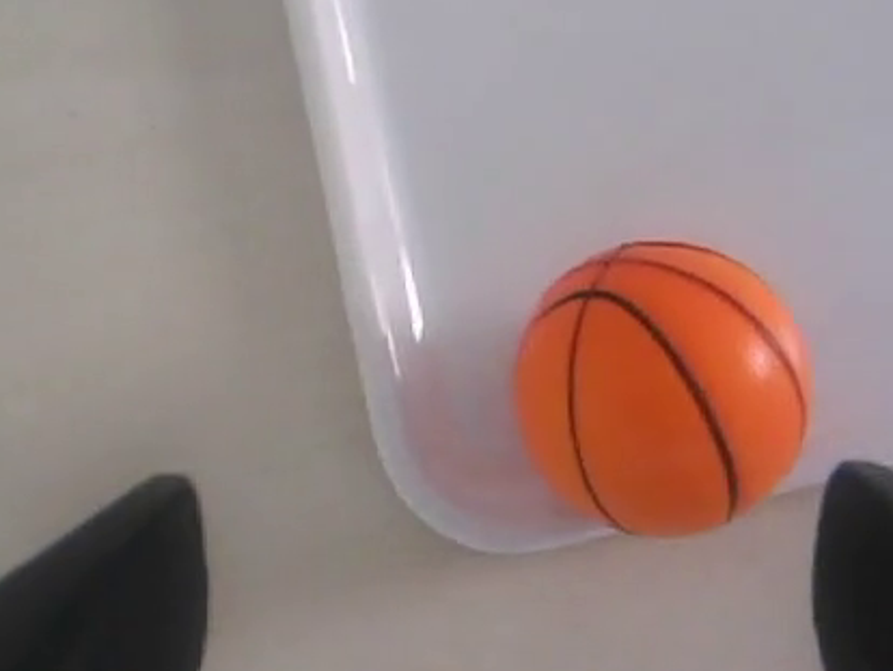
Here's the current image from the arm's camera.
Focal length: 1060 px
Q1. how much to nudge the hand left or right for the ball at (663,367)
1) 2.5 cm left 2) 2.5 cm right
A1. 2

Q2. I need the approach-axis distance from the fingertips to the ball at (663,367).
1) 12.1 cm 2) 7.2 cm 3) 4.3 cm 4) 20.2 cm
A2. 2

